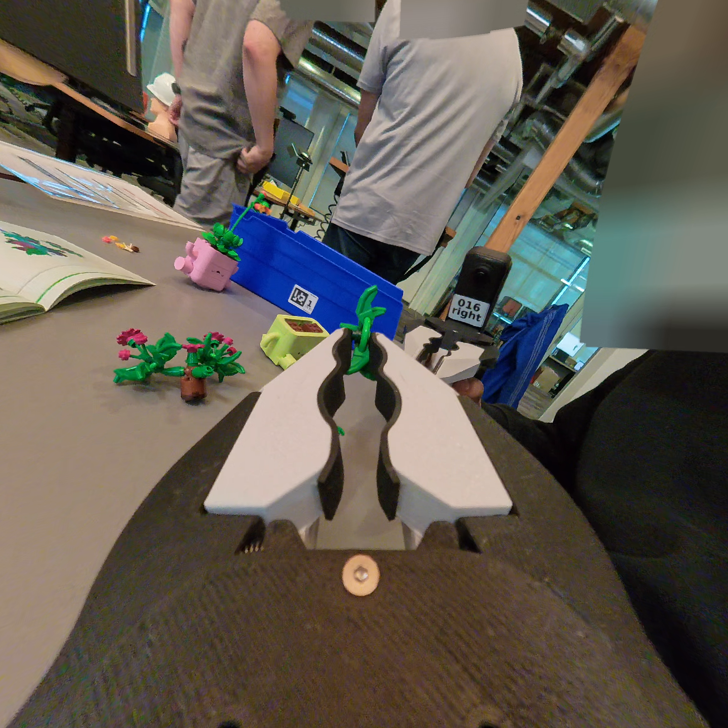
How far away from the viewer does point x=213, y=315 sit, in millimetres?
around 351 mm
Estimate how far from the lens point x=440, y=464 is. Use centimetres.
around 7.3 cm
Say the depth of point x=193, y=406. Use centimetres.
around 21.7 cm
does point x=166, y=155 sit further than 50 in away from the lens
yes
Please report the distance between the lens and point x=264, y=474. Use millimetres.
around 71 mm
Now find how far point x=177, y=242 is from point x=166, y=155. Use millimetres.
around 2171 mm
